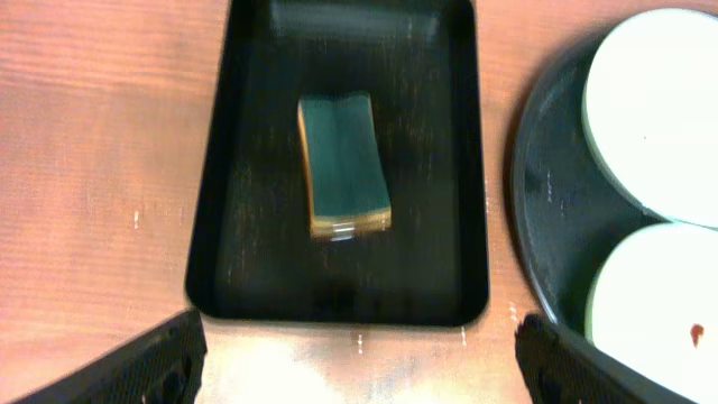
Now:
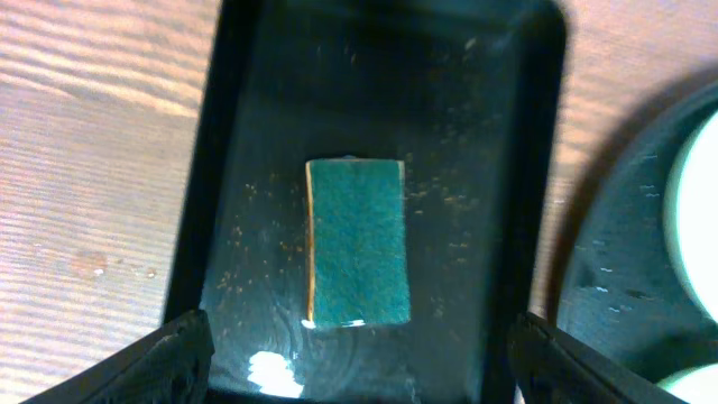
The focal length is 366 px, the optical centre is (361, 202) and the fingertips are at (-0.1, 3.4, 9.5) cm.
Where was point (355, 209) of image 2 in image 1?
[337, 134]
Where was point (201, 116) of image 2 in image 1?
[216, 92]
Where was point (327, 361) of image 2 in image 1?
[330, 267]
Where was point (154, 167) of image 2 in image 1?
[180, 133]
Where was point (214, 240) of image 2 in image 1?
[230, 182]
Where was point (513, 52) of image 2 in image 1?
[440, 35]
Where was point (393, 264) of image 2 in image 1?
[373, 170]
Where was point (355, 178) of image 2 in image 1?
[334, 111]
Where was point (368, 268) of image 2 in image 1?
[354, 177]
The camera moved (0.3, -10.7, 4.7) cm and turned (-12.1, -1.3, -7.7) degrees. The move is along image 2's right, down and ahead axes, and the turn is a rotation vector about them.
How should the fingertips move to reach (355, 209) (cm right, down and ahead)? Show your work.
Match in image 1: (337, 134)
Lens distortion: small
With the camera's turn undone = (337, 134) rotated by (12.1, 1.3, 7.7) degrees = (359, 48)
Parallax in y = 48 - 209 = -161 px
Pixels from centre = 48 - 202 = -154 px
Depth = (focal length * move down - pixels from centre * move ahead) / parallax = (366 * (-10.7) - (-154) * 4.7) / (-161) = (-3916.2 - (-723.8)) / (-161) = -3192.4 / (-161) = 19.8 cm
Right of the camera = (x - centre x) * depth / focal length = (355 - 361) * 19.8 / 366 = -0.3 cm
Down from the camera = (y - centre y) * depth / focal length = (209 - 202) * 19.8 / 366 = 0.4 cm
From the fingertips = (right, down, depth) - fingertips = (-0.3, 0.4, 19.8) - (-0.1, 3.4, 9.5) = (-0.2, -3.0, 10.3) cm
Is that point where the fingertips would close? no
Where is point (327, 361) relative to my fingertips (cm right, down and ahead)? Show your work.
Match in image 1: (330, 267)
Lens distortion: small
With the camera's turn undone = (330, 267) rotated by (12.1, 1.3, 7.7) degrees = (336, 185)
Parallax in y = 185 - 361 = -176 px
Pixels from centre = 185 - 202 = -17 px
Depth = (focal length * move down - pixels from centre * move ahead) / parallax = (366 * (-10.7) - (-17) * 4.7) / (-176) = (-3916.2 - (-79.9)) / (-176) = -3836.3 / (-176) = 21.8 cm
Right of the camera = (x - centre x) * depth / focal length = (327 - 361) * 21.8 / 366 = -2.0 cm
Down from the camera = (y - centre y) * depth / focal length = (361 - 202) * 21.8 / 366 = 9.5 cm
From the fingertips = (right, down, depth) - fingertips = (-2.0, 9.5, 21.8) - (-0.1, 3.4, 9.5) = (-1.9, 6.1, 12.3) cm
Is that point where the fingertips would close? no
